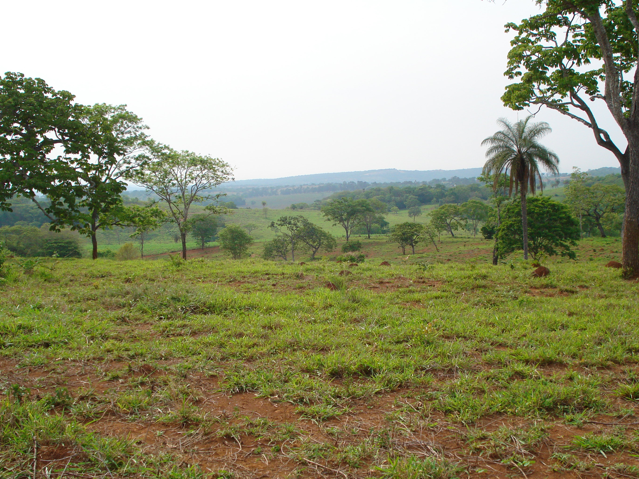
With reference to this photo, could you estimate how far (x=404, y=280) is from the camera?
8.59 meters

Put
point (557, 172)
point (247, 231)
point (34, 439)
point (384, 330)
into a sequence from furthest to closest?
point (247, 231)
point (557, 172)
point (384, 330)
point (34, 439)

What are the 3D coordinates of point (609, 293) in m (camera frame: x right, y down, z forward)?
(5.56, 1.03, 7.08)

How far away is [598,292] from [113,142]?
15.9 metres

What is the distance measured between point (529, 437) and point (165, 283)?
7.28 m

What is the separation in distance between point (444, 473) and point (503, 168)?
20674mm

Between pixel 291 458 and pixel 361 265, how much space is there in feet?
28.6

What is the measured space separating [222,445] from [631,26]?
1234 centimetres

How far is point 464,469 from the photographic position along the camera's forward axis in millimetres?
2310

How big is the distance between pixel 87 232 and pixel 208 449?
16.4m

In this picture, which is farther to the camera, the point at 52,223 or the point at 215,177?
the point at 215,177

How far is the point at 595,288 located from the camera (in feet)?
24.7

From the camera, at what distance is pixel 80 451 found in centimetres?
246

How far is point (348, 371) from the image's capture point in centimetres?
372

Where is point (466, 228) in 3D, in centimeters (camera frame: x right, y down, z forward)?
(2312, -171, 5881)

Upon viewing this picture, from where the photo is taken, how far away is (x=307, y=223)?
1884 inches

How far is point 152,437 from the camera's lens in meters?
2.68

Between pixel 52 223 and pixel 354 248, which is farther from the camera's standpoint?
pixel 354 248

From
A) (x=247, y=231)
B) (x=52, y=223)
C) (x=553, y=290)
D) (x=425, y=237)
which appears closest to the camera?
(x=553, y=290)

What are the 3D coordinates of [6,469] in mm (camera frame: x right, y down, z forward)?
(-1815, 1335, 2266)

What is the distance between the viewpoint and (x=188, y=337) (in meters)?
4.71

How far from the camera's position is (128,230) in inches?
2612

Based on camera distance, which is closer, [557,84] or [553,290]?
[553,290]
